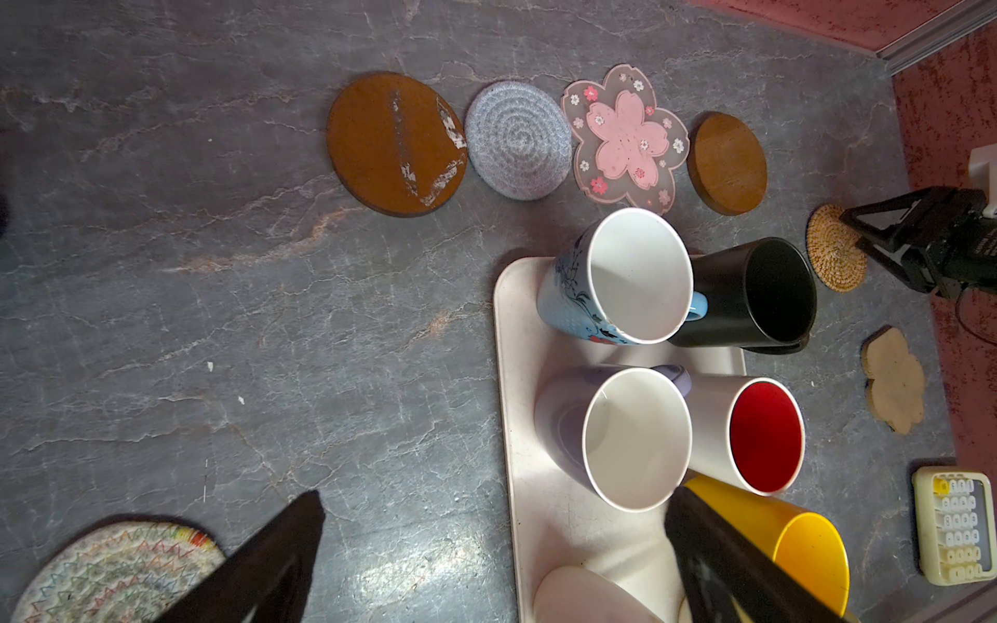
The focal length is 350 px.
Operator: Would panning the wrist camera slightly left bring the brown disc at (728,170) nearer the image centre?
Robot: no
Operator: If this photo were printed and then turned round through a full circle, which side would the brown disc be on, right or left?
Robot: right
